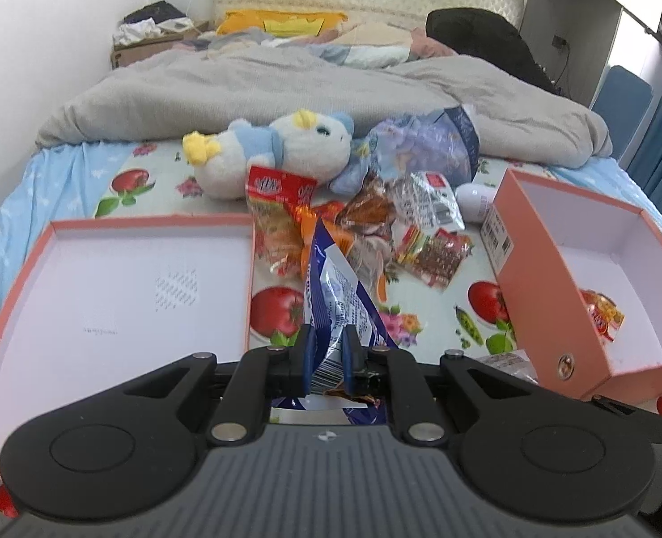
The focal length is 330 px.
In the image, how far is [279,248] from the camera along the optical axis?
37.9 cm

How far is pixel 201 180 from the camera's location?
0.409m

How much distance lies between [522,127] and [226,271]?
722mm

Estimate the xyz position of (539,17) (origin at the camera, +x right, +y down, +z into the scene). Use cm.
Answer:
(131.1, -154.4, 131.6)

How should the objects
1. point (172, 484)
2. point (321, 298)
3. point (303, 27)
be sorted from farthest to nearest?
point (303, 27) > point (321, 298) > point (172, 484)

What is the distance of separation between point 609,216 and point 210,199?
646 millimetres

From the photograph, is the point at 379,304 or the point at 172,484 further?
the point at 379,304

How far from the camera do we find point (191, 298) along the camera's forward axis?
336 millimetres

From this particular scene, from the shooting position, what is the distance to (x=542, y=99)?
74.2 centimetres

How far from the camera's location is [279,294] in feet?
1.172

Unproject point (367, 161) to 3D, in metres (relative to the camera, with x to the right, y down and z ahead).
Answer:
(0.053, -0.156, 0.469)

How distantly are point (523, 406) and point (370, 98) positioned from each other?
2.047 ft

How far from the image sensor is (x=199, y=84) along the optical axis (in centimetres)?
55.2

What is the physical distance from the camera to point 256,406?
7.1 centimetres

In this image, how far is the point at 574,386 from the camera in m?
0.224

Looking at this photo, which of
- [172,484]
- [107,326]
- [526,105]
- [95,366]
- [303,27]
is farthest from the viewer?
[303,27]

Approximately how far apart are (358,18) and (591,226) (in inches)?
64.80

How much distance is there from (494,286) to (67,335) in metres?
0.515

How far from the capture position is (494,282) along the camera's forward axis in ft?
1.325

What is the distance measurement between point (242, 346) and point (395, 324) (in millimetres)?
158

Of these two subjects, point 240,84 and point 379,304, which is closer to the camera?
point 379,304

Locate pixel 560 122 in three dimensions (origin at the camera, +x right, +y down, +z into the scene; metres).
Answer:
(0.611, -0.380, 0.670)

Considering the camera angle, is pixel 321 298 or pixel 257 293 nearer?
pixel 321 298
